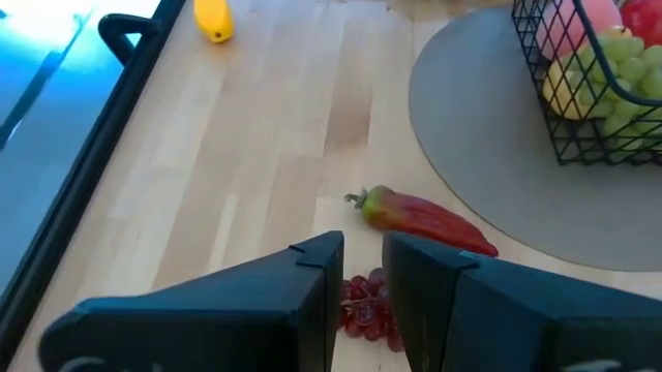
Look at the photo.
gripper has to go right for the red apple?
yes

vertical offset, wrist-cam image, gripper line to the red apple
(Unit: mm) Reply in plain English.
A correction of 107mm up.

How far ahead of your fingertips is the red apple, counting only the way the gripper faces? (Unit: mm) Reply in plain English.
That'd be 299mm.

